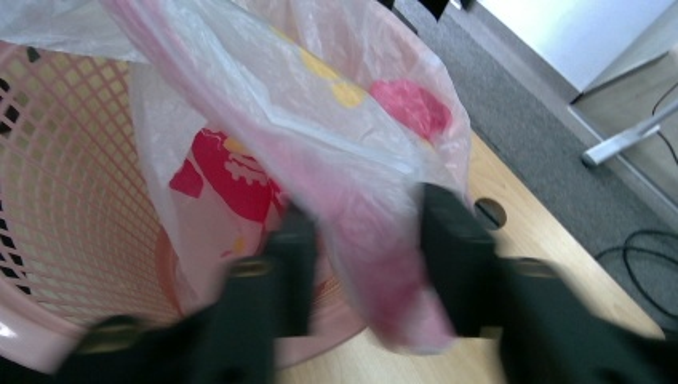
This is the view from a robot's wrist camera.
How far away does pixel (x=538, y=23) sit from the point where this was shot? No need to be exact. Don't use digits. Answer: one hundred fifty-eight centimetres
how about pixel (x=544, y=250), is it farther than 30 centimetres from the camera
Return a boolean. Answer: true
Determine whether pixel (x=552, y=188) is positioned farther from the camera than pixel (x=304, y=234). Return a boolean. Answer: true
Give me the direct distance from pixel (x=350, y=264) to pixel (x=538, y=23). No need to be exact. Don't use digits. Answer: one hundred ninety centimetres
